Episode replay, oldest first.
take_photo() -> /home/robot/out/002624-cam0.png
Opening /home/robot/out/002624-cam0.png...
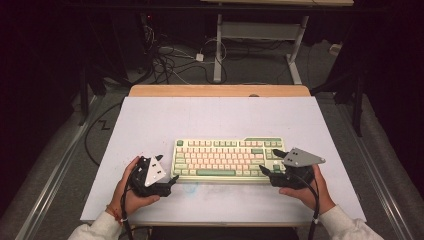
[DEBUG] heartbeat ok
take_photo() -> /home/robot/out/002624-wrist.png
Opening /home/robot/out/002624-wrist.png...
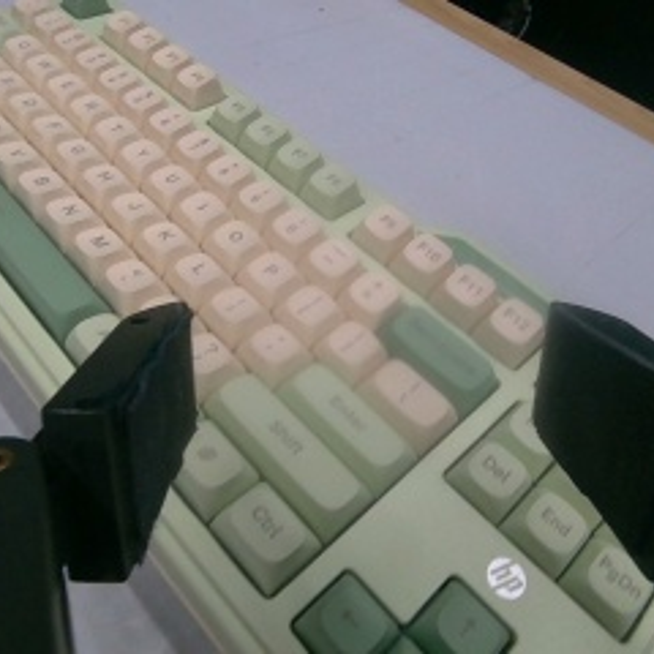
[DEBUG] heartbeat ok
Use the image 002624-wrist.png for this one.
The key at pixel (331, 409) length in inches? ~1.6 inches
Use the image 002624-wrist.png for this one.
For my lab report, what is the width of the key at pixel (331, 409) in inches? ~0.6 inches
